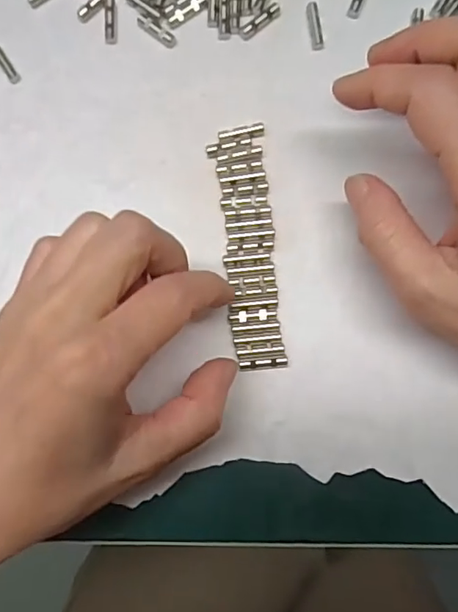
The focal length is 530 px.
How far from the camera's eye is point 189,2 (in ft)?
0.796

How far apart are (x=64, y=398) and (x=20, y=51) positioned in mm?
181

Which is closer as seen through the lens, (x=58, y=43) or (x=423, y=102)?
(x=423, y=102)

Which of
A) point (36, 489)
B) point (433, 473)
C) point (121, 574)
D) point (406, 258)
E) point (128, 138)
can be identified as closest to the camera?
point (36, 489)

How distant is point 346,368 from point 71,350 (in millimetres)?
117

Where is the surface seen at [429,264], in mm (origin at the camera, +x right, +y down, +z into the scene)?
(69, -14, 184)

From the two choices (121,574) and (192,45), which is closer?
(192,45)

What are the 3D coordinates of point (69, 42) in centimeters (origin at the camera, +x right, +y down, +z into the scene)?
(-7.4, -12.2, 24.8)

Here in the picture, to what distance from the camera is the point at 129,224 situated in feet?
0.569

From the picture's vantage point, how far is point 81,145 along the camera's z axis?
0.792 ft

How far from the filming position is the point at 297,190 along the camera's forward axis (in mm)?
230

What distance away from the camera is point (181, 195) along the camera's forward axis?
0.773 ft

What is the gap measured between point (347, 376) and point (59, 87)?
0.605 feet

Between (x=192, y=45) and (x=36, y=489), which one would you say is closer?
(x=36, y=489)

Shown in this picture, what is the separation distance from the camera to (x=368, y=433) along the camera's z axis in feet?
0.706

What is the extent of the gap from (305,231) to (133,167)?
82 mm

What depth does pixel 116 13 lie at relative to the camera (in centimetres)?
24.5

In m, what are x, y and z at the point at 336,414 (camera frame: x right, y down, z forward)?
(0.044, 0.045, 0.217)

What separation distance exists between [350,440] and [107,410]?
10.5 cm

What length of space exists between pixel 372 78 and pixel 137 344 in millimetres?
119

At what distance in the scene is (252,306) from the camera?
22.2cm

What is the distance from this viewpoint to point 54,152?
0.241 m

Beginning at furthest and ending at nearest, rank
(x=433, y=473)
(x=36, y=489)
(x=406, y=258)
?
(x=433, y=473) > (x=406, y=258) > (x=36, y=489)
